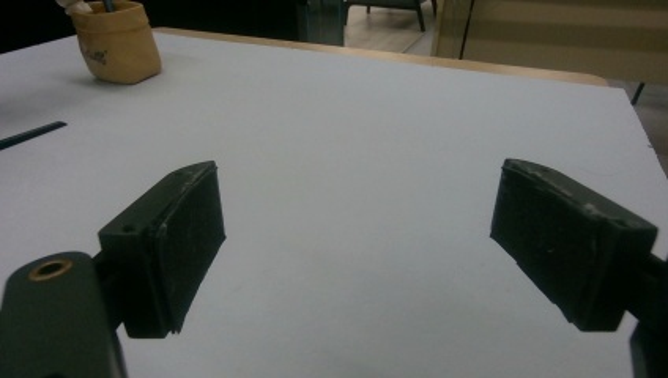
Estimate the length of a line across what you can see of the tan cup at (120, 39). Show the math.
Real size ≈ 7.9 cm
Edges: (83, 52), (150, 30)
Size in pixels = √((150 - 83)² + (52 - 30)²) = 71 px
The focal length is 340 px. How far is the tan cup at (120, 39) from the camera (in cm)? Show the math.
Depth = focal length × real size / size in pixels = 340 × 7.9 / 71 = 37.8 cm
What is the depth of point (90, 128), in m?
0.32
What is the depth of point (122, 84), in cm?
40.5
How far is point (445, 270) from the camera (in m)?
0.18
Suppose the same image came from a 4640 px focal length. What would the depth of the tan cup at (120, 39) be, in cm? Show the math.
Depth = focal length × real size / size in pixels = 4640 × 7.9 / 71 = 516.3 cm
